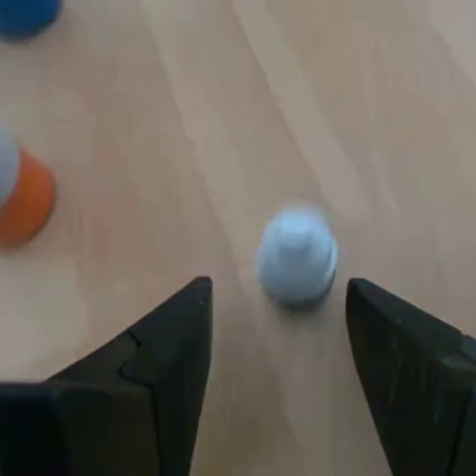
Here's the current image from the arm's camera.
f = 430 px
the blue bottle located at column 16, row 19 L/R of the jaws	left
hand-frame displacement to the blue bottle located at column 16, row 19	left 9.9 cm, up 7.7 cm and forward 9.1 cm
